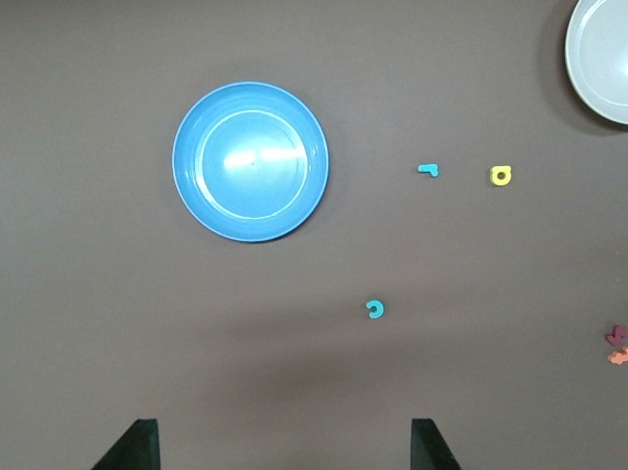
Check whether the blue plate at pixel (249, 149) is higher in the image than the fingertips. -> Yes.
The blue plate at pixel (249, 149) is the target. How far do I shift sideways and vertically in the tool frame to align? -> Left by 2.8 in; up by 7.0 in.
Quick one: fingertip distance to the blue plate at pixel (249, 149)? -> 17.5 in.
